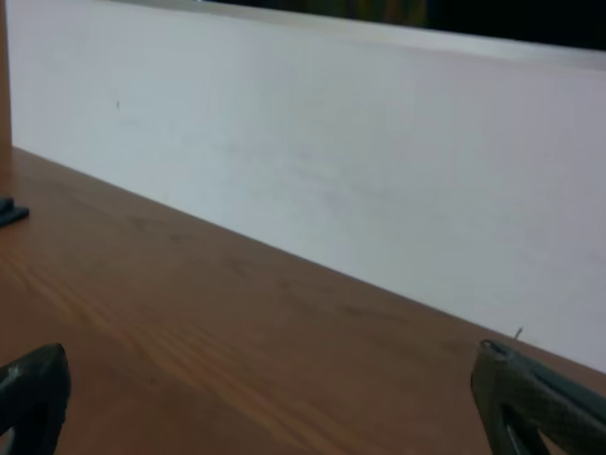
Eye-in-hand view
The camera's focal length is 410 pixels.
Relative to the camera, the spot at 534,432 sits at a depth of 8 cm.
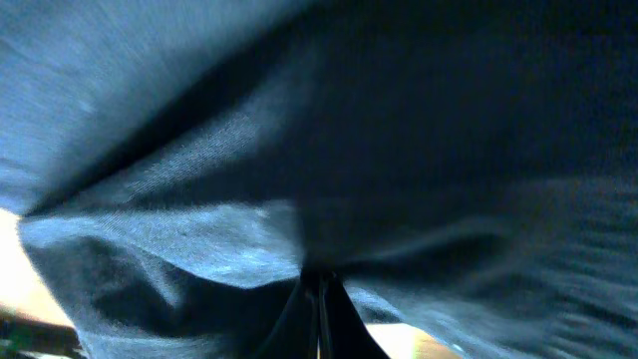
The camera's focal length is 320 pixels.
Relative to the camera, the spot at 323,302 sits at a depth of 7 cm.
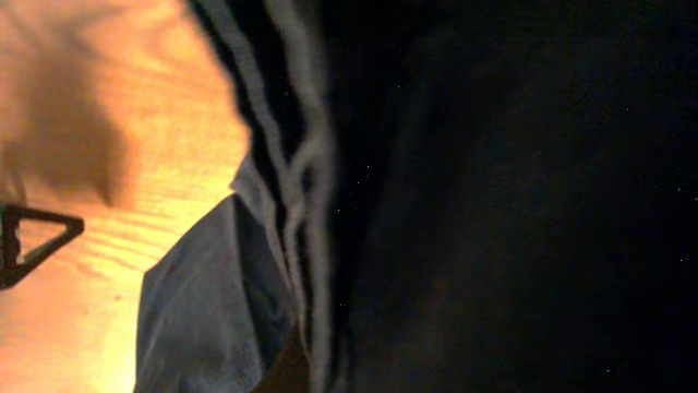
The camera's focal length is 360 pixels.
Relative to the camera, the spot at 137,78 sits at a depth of 35 cm.
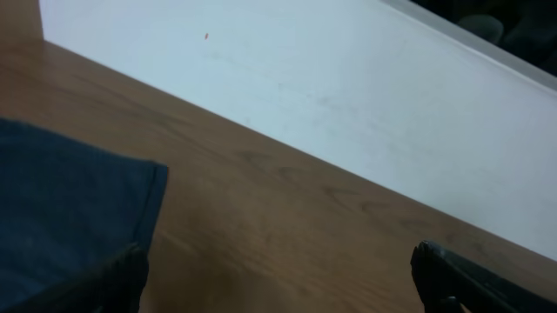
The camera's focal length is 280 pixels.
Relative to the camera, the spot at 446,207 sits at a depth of 75 cm.
